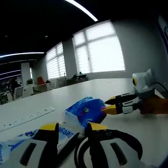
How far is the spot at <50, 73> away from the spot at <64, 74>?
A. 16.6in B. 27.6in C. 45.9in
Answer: C
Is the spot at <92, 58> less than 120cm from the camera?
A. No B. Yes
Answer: A
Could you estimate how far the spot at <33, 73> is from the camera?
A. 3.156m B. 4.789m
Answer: B
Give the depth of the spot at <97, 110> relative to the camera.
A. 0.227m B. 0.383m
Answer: A
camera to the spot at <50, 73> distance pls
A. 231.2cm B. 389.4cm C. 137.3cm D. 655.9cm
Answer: B
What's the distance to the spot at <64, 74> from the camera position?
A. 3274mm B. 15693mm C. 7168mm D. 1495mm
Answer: A
